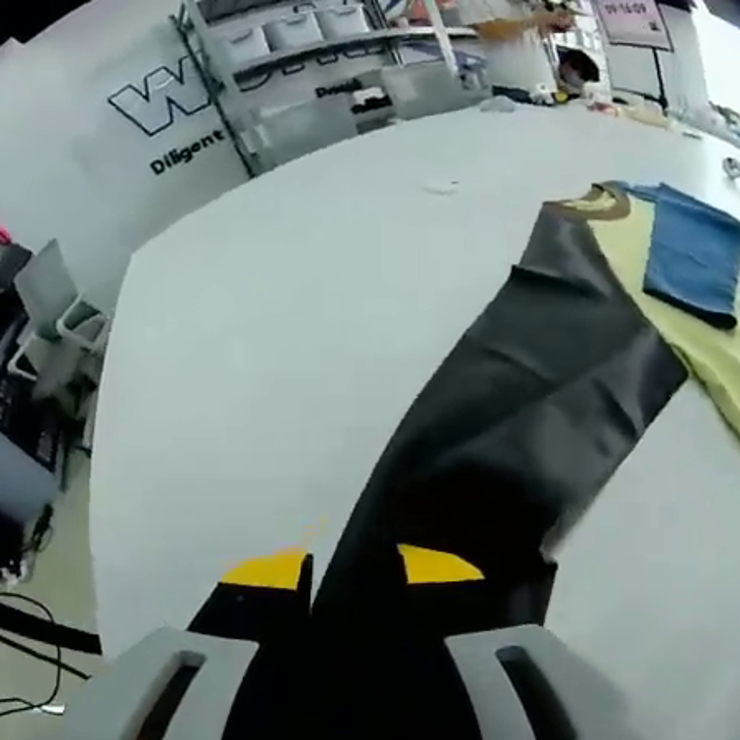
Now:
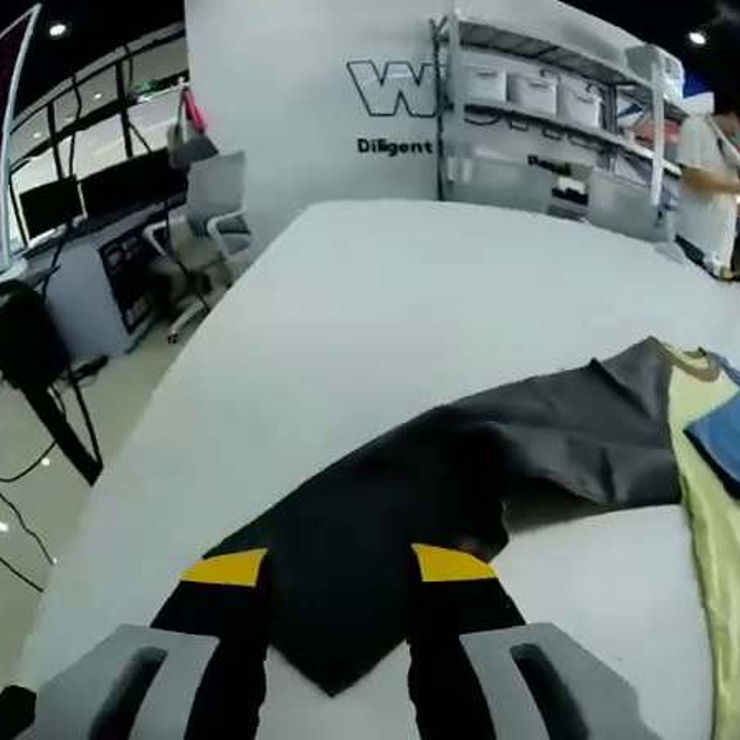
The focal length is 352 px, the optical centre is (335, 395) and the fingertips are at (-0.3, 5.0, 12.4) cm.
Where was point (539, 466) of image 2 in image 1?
[551, 471]
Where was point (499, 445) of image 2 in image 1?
[498, 474]
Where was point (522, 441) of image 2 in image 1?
[516, 453]
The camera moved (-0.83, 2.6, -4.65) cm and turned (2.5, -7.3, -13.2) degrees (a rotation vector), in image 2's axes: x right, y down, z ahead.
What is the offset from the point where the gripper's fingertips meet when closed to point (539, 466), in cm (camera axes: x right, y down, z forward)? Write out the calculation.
In image 1: (551, 471)
Lens distortion: too large to triangulate
Estimated depth ≈ 16.6 cm
Right of the camera ≈ 11.1 cm
Down from the camera ≈ 3.9 cm
Offset = (right, down, depth) - fingertips = (11.1, 3.9, 16.6) - (-0.3, 5.0, 12.4) = (11.4, -1.1, 4.2) cm
Is that point where the fingertips would close? no
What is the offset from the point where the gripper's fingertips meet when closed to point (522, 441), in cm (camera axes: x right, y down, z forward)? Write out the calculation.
In image 1: (516, 453)
Lens distortion: noticeable, but triangulation still works here
Without the rotation = (516, 453) rotated by (-2.5, 7.3, 13.2) degrees = (557, 523)
Parallax in y = 523 - 441 = 82 px
Pixels from centre = 523 - 395 = 128 px
Depth = (focal length · move down - pixels from centre · move ahead) / parallax = (352 · 2.6 - 128 · (-4.65)) / 82 = (915.2 - (-595.2)) / 82 = 1510.4 / 82 = 18.4 cm
Right of the camera ≈ 11.0 cm
Down from the camera ≈ 2.7 cm
Offset = (right, down, depth) - fingertips = (11.0, 2.7, 18.4) - (-0.3, 5.0, 12.4) = (11.3, -2.3, 6.0) cm
Is that point where the fingertips would close? no
